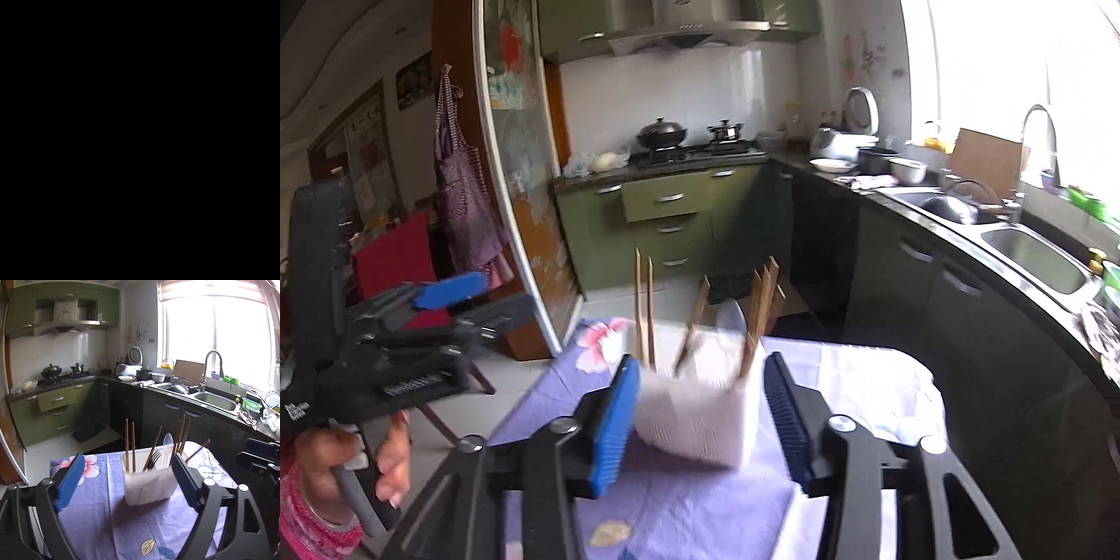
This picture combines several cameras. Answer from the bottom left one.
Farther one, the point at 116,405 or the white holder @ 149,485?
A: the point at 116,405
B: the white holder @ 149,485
A
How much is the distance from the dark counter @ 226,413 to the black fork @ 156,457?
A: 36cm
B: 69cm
B
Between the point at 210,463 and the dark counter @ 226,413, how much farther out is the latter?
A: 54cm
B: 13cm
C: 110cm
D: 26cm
D
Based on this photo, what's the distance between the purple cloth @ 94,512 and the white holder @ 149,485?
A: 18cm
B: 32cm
A
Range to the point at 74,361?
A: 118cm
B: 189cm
B
